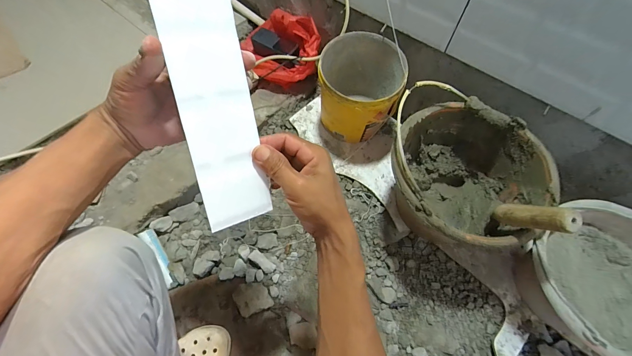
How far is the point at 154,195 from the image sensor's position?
2.156 ft

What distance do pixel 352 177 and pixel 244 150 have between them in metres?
0.463

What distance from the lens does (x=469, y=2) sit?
0.506 meters

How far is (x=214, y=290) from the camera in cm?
63.7

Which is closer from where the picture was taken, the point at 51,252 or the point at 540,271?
the point at 51,252

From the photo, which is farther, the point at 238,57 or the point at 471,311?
the point at 471,311

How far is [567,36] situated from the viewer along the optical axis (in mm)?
460

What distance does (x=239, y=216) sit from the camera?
0.317m

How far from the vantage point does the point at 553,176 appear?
0.504 meters

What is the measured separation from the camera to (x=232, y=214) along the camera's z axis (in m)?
0.312

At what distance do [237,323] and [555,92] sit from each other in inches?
29.52

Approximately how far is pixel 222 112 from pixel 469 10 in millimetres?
478

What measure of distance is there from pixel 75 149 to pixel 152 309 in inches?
6.79

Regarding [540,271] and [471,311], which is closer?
[540,271]

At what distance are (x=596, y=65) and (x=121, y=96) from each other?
65.9 centimetres

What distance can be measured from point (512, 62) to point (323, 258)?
1.663 ft

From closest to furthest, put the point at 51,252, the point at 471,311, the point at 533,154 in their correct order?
the point at 51,252 → the point at 533,154 → the point at 471,311

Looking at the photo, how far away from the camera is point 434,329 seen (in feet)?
2.020

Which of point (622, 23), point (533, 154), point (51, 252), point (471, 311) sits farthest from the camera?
point (471, 311)

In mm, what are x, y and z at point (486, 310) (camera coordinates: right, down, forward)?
(353, 274, 611)

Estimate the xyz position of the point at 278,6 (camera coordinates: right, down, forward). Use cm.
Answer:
(-10.2, -46.5, 80.5)

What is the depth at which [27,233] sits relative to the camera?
0.237 metres

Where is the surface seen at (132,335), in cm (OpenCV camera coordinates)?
(-17.1, 14.7, 27.6)
